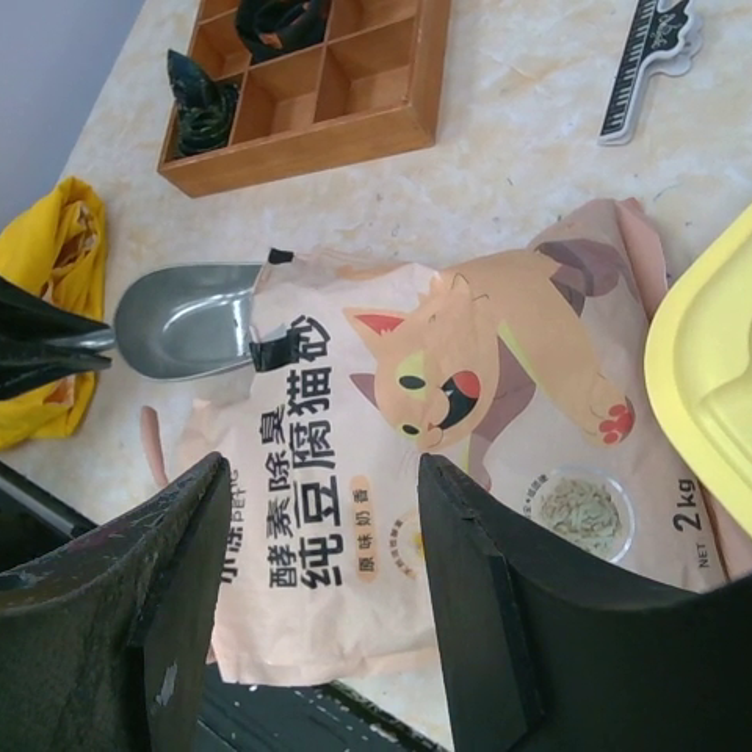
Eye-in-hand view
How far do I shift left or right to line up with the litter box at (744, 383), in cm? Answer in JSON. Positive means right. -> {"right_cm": 16.5}
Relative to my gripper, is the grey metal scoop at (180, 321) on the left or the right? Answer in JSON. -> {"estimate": "left"}
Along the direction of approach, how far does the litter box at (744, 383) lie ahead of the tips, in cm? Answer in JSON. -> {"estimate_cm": 7.5}
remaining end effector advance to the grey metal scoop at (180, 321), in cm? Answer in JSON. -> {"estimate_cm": 23.3}
